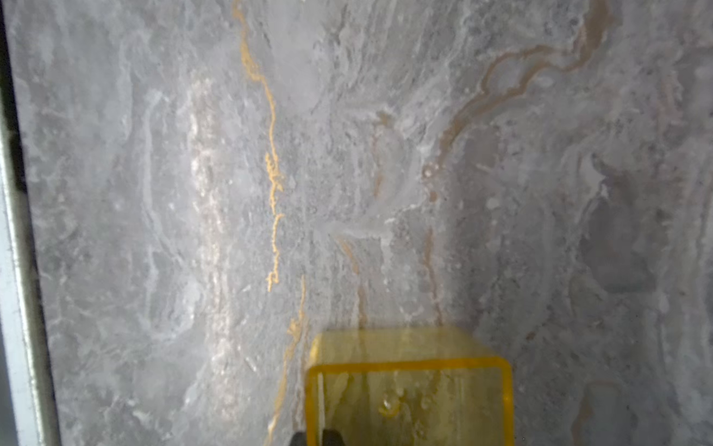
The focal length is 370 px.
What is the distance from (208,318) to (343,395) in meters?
0.045

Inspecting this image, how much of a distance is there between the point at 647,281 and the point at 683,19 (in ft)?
0.208

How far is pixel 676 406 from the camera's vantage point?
110 millimetres

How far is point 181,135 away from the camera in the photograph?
0.101 metres

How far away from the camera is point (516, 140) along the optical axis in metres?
0.105

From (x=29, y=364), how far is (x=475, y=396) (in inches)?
5.30

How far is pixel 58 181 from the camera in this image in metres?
0.100

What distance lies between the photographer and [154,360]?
0.103m

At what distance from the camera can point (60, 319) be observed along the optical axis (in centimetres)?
10.1

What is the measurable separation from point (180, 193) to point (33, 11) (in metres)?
0.064

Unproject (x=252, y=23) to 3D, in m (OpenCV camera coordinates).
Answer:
(-0.029, -0.051, 0.101)

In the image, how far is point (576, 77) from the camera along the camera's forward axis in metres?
0.105

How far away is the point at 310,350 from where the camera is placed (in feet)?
0.343

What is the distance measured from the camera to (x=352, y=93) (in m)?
0.103

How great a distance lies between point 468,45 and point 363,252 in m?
0.058

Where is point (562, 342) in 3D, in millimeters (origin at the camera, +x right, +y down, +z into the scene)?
(57, 32, 108)

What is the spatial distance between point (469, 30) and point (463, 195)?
0.133 feet

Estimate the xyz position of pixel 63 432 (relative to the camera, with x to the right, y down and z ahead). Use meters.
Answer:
(-0.092, 0.061, 0.102)
